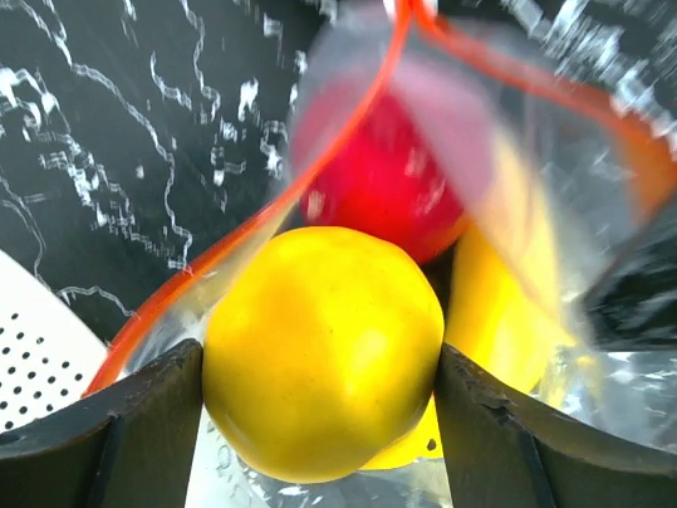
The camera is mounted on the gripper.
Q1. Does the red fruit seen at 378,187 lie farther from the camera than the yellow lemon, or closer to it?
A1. farther

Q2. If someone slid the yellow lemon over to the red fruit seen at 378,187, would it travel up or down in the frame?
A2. up

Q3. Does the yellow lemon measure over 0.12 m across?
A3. nope

